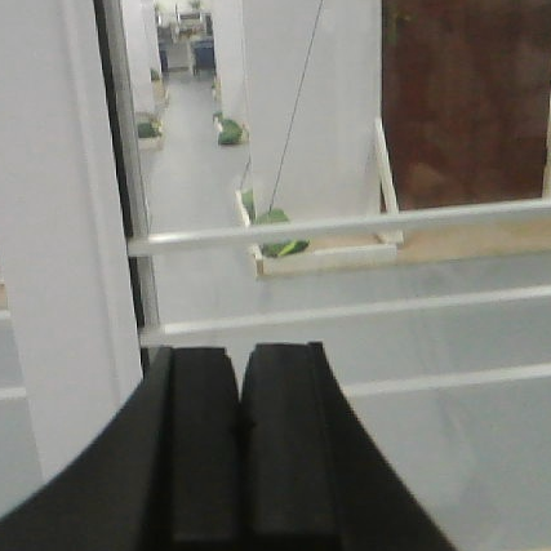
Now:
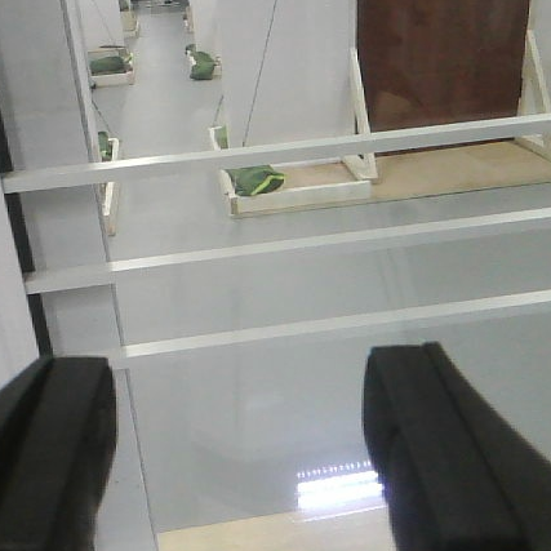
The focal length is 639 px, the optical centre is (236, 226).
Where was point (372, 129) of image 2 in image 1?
[398, 200]
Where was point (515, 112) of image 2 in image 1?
[541, 183]
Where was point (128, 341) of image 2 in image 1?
hidden
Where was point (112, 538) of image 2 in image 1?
out of view
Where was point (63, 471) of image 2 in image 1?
on the gripper
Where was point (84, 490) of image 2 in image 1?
on the gripper
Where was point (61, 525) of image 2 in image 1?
on the gripper
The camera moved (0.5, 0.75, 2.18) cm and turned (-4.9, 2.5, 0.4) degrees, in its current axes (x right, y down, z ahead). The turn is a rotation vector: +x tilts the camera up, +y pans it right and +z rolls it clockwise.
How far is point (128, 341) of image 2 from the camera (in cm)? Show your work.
In image 1: hidden, so can't triangulate
Estimated depth ≈ 41.6 cm
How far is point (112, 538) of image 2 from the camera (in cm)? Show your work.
In image 1: out of view, so can't triangulate
Estimated depth ≈ 46.5 cm
